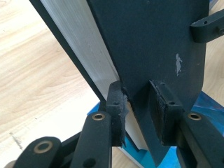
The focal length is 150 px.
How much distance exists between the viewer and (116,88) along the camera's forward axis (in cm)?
8.4

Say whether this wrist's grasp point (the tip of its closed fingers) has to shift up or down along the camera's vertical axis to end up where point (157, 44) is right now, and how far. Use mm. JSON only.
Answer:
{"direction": "up", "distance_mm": 33}

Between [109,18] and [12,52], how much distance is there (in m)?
0.279

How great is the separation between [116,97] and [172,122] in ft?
0.095

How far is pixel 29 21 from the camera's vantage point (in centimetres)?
32.1

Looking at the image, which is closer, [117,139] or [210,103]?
[117,139]

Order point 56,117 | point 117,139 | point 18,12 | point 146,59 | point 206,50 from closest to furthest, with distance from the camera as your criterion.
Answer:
point 117,139 → point 146,59 → point 56,117 → point 18,12 → point 206,50

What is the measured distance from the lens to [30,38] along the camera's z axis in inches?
11.89

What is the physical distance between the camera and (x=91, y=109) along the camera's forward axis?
10.01 inches

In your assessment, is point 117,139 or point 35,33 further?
point 35,33

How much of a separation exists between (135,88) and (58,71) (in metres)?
0.220

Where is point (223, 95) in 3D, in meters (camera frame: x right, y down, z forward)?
(0.234, 0.024, 0.304)

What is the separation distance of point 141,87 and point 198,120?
0.042 meters

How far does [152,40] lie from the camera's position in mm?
93

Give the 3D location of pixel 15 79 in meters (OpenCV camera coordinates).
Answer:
(-0.161, -0.008, 0.262)

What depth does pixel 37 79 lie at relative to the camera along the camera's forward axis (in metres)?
0.267

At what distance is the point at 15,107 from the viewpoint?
242 millimetres

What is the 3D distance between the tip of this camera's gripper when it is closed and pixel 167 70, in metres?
0.033

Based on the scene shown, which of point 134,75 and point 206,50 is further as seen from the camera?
point 206,50

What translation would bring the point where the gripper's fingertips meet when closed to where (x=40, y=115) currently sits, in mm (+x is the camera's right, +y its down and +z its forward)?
(-127, 41, 129)

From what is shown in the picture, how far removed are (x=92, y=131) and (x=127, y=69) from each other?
0.039 meters

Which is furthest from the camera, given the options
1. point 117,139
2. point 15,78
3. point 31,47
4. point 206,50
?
point 206,50

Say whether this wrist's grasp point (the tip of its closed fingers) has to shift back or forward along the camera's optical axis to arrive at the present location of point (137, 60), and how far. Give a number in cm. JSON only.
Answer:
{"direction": "back", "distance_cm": 2.6}

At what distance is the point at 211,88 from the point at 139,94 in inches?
11.29

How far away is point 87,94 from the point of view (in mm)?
266

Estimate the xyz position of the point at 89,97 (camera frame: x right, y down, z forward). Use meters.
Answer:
(-0.037, 0.024, 0.265)

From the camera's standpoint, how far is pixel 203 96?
259 mm
